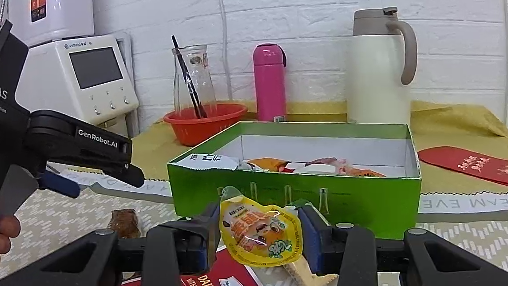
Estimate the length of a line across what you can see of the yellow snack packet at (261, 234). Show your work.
Physical size: about 2.6 cm
Edges: (261, 204), (261, 267)
Size in pixels = 267 - 204 = 63 px
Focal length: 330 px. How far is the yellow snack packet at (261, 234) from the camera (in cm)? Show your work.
Depth = focal length * physical size / size in pixels = 330 * 2.6 / 63 = 13.6 cm
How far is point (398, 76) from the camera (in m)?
0.578
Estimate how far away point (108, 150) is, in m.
0.234
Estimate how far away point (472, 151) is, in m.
0.516
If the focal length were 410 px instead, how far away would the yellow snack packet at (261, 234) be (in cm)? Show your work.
Depth = focal length * physical size / size in pixels = 410 * 2.6 / 63 = 16.9 cm
